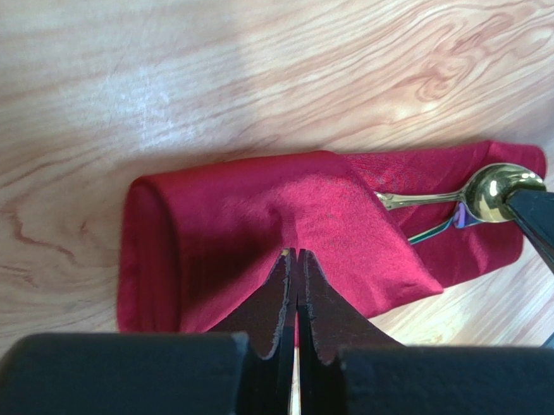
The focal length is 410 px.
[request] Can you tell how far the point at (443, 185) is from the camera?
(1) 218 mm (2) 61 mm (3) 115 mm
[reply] 1
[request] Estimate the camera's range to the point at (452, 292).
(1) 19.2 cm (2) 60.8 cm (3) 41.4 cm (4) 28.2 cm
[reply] 4
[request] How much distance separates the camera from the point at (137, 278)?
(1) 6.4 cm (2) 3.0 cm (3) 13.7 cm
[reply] 3
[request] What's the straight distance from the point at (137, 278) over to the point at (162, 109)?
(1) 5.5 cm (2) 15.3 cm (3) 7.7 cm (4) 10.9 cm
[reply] 1
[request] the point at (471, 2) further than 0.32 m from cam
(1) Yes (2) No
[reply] 2
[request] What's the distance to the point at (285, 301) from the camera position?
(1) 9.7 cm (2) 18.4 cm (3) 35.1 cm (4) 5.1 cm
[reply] 1
